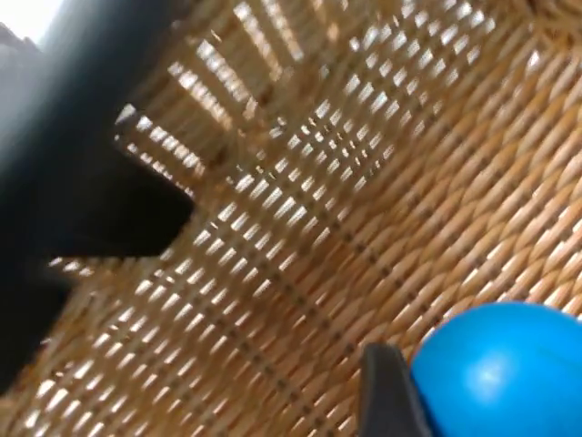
Estimate depth: the spot at pixel column 576, row 393. (Unit: mm) Answer in a sentence.
The range from the camera to the spot at pixel column 576, row 393 is 97 millimeters.
Give me the range from the camera to the spot at pixel column 531, row 415. (Unit: mm) Answer in a sentence.
The z-distance from the camera to the spot at pixel column 531, row 415 is 98 millimeters.
Can you tell how far the spot at pixel column 478, row 392 is from the camera, in mm? Answer in a sentence.
In this image, the depth of the spot at pixel column 478, row 392 is roughly 104 millimeters.
What depth does the camera see the spot at pixel column 541, row 417 at, in mm? Answer in a sentence.
The spot at pixel column 541, row 417 appears at a camera distance of 97 millimeters.
